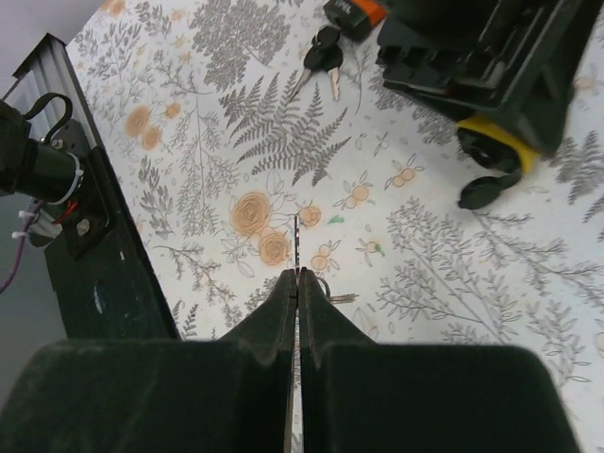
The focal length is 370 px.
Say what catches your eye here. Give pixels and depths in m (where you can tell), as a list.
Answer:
- thin key blade (296, 241)
- padlock (497, 142): 0.213 m

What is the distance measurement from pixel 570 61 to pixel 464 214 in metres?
0.10

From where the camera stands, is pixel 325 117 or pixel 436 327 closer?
pixel 436 327

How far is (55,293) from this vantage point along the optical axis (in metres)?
0.42

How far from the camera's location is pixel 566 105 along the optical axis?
7.52 inches

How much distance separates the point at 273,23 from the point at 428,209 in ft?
0.84

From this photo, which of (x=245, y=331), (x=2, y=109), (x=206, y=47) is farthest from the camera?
(x=206, y=47)

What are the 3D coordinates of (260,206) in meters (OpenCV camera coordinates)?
(-0.036, -0.021, 0.319)

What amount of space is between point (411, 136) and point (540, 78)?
111 millimetres

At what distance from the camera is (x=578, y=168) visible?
221mm

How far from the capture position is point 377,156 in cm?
28.2

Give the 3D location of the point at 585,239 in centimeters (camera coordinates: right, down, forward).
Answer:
(16.3, 0.5, 21.1)

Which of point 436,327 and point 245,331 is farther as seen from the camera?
point 436,327

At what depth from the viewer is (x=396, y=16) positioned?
0.17 meters

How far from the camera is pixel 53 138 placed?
491 mm

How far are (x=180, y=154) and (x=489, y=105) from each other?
306mm

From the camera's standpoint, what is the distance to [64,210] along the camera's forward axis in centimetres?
43.1

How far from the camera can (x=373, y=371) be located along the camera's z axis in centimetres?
3.2
